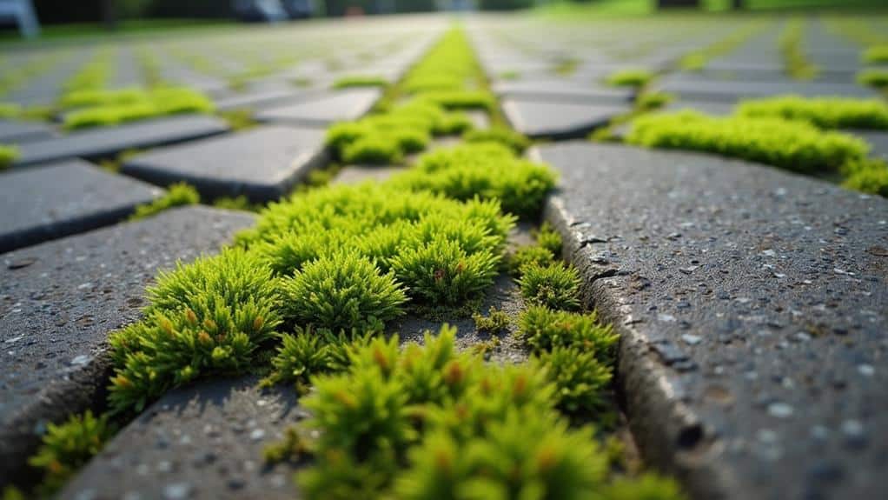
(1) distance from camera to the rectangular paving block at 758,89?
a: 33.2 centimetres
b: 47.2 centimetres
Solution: b: 47.2 centimetres
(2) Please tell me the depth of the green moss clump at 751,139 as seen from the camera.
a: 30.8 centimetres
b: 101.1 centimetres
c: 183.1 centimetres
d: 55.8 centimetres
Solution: a: 30.8 centimetres
